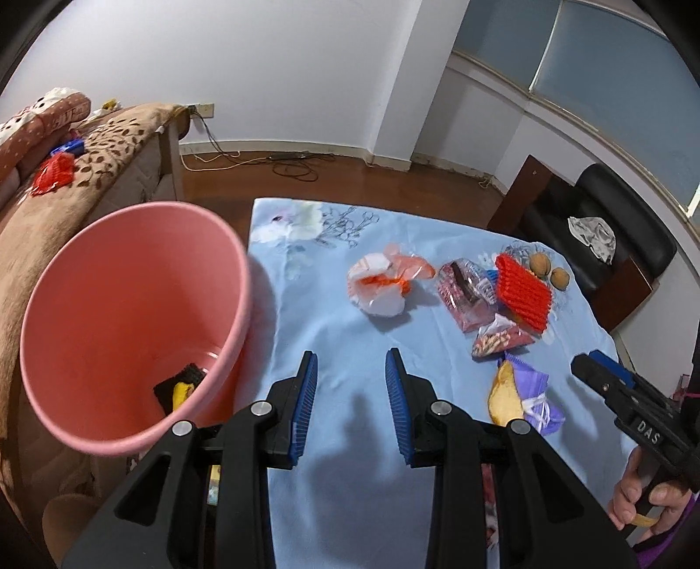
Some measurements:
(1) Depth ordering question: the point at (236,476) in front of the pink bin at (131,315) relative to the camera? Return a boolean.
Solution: true
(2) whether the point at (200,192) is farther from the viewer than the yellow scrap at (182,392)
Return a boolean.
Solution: true
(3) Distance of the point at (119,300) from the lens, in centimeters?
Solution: It's 21.9cm away.
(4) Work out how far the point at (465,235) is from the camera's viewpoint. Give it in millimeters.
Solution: 338mm, roughly.
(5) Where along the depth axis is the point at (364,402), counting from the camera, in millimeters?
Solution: That's 179mm.
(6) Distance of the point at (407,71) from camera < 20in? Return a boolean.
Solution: false
